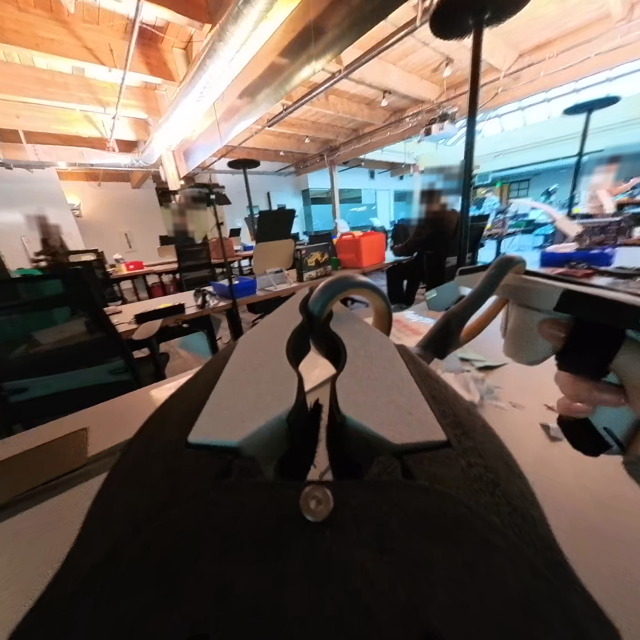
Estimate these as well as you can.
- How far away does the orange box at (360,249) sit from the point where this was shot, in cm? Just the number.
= 240
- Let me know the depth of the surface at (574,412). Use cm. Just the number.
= 18
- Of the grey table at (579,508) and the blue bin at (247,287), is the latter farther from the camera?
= Yes
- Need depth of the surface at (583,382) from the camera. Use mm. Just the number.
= 173
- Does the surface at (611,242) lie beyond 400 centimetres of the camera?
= No
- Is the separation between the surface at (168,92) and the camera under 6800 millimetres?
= Yes
